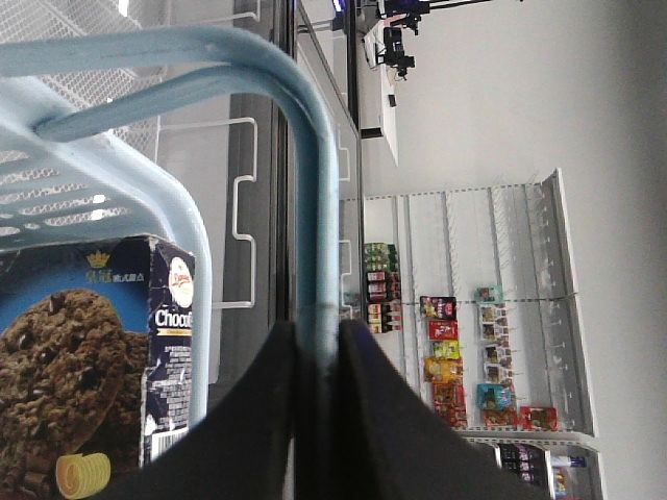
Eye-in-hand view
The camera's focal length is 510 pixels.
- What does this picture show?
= It shows a sideways view of a light blue plastic basket holding a cookie box, with store-style shelves of packaged goods in the background.
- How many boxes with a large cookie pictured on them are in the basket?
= There is one.
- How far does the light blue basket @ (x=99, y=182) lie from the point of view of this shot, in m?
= 0.228
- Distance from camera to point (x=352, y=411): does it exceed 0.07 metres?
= yes
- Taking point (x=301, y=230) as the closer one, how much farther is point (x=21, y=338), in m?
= 0.102
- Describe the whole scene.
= A light blue plastic basket with a dark blue cookie box inside fills the left side, and a dark, blurry gripper reaches in from the bottom edge. Behind it are wire racks in a dark frame and a white shelving unit stocked with colourful packets and bottles. The view is turned on its side, with a plain pale wall at the upper right.
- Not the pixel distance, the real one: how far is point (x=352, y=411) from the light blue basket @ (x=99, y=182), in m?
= 0.182
